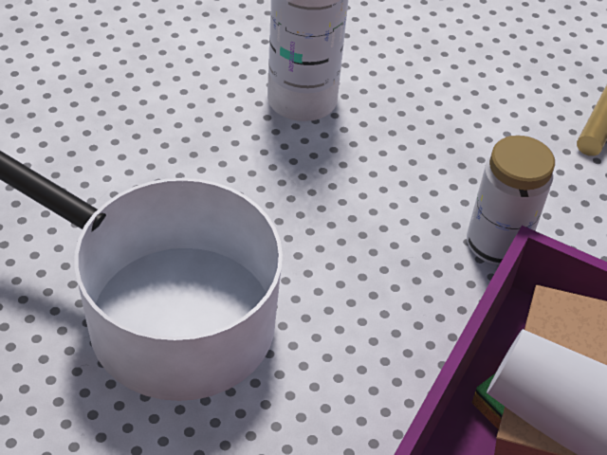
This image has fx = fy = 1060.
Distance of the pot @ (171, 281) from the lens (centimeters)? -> About 96.8 cm.
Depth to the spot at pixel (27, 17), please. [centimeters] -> I'd estimate 120.0 cm.
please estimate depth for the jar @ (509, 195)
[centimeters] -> It's 92.7 cm away.
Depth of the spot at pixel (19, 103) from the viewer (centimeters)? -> Somewhere near 111.0 cm.
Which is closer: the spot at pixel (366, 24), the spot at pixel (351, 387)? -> The spot at pixel (351, 387) is the nearer one.
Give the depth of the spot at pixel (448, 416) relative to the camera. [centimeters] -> 89.4 cm, roughly.
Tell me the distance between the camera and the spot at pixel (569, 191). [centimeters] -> It's about 107.3 cm away.
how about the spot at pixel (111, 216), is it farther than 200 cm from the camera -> Nope.
